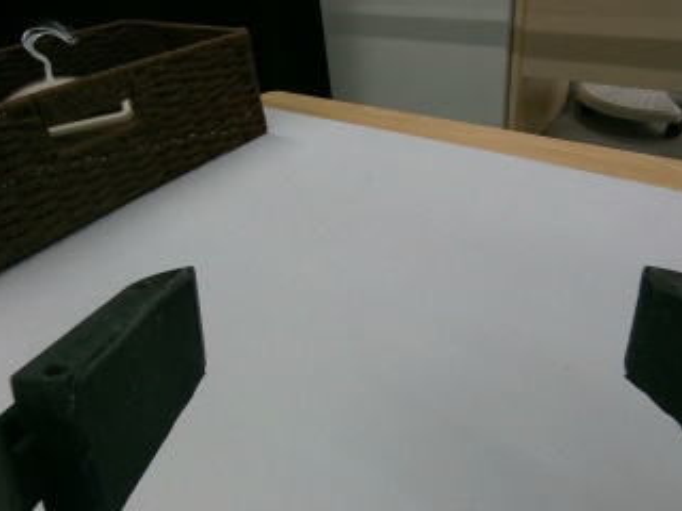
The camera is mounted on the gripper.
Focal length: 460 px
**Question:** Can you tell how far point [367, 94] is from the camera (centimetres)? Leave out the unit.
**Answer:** 174

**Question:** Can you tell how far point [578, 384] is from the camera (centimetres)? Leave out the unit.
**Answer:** 24

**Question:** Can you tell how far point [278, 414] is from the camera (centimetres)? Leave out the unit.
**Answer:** 26

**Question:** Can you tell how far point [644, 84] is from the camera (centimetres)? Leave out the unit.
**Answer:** 121

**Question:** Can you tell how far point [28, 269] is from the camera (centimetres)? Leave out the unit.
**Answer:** 42

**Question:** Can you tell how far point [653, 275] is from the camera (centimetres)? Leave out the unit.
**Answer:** 8

